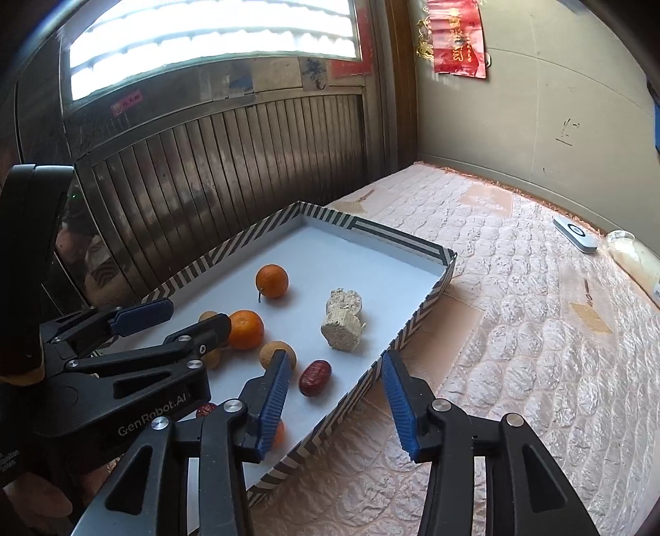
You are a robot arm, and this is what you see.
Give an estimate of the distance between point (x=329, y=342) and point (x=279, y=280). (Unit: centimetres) 7.7 centimetres.
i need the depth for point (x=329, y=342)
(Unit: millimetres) 197 millimetres.
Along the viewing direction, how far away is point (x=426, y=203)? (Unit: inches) 15.1 inches.
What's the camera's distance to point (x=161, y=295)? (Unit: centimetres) 23.3 centimetres.
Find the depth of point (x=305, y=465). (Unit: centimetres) 13.6 centimetres.
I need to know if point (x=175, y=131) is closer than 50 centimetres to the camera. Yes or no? Yes.
